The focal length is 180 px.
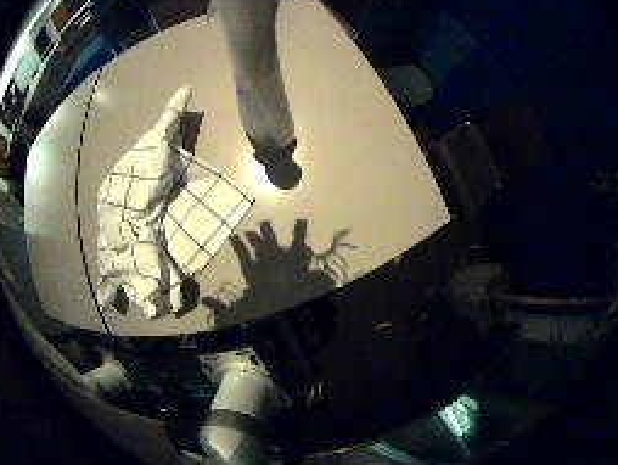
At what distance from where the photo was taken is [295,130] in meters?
0.30

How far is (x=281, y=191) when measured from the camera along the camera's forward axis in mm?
298

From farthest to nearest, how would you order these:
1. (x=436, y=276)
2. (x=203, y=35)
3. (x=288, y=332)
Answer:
(x=436, y=276)
(x=288, y=332)
(x=203, y=35)

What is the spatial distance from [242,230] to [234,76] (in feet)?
0.73

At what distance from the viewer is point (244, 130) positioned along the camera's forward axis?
0.903ft

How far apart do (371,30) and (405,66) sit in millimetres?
394

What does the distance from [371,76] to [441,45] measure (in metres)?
1.09

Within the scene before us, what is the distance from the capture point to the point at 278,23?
0.28 m

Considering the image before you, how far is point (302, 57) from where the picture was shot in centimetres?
29.0

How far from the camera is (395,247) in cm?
31.8

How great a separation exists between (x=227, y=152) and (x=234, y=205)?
0.323 ft

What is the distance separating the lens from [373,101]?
0.31 metres

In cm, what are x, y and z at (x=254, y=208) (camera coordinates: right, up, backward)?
(-9.0, 3.7, -29.5)

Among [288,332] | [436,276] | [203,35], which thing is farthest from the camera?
[436,276]

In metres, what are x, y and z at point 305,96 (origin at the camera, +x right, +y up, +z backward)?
(-0.010, 0.267, -0.295)

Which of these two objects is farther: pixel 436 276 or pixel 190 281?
pixel 436 276

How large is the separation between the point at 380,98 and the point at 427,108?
44.05 inches

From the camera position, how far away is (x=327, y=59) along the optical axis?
0.969 feet

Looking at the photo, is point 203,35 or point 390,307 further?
point 390,307

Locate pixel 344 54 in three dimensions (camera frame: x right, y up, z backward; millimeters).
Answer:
(85, 422, -298)

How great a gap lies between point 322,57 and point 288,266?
18.10 inches

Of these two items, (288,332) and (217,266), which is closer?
(217,266)

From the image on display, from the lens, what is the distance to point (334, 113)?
302 millimetres
